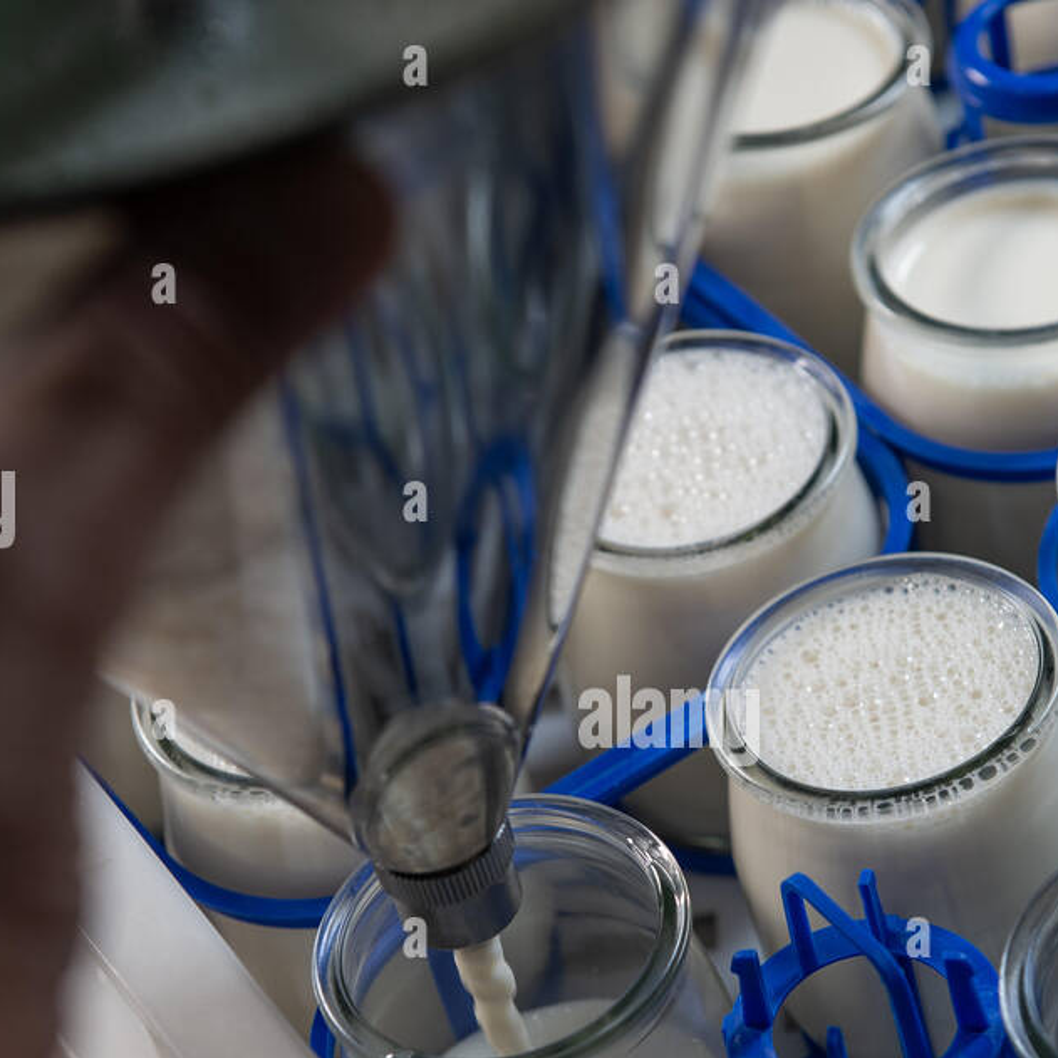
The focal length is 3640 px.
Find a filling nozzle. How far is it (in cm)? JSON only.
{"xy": [443, 820], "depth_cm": 52.6}
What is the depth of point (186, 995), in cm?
59.2
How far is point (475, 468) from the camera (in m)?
0.485
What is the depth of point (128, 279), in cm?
42.9
